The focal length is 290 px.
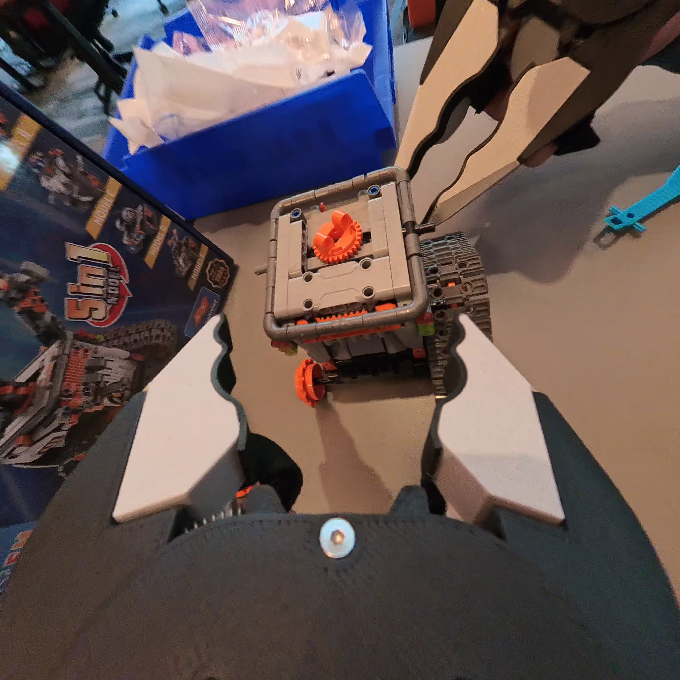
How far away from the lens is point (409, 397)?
23.3 centimetres

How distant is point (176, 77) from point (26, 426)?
0.900 feet

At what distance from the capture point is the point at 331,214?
6.46 inches

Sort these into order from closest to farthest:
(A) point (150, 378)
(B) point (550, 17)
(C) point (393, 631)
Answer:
1. (C) point (393, 631)
2. (B) point (550, 17)
3. (A) point (150, 378)

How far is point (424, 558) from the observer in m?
0.047

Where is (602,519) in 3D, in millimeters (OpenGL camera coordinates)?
(51, -35, -55)

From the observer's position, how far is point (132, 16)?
256.5 centimetres

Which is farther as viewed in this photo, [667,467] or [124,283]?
[124,283]

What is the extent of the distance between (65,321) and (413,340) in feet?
0.777

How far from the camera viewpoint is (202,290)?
0.294 m

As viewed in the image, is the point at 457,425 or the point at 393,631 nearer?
the point at 393,631

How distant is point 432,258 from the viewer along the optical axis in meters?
0.175

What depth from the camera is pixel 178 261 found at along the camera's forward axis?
0.265 m

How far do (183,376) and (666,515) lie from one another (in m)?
0.272

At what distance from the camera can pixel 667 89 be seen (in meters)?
0.237

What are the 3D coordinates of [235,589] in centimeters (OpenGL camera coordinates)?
(-1.6, -3.8, -4.3)

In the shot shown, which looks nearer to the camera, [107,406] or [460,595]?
[460,595]

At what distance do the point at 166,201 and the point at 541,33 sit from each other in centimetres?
37.3

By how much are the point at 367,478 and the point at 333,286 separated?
0.161 meters

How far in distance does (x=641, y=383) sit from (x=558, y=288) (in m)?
0.081

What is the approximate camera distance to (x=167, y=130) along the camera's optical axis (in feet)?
0.882

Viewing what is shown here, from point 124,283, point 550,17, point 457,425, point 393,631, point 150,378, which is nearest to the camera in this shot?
point 393,631

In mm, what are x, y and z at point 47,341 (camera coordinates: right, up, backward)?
(-198, -1, -194)
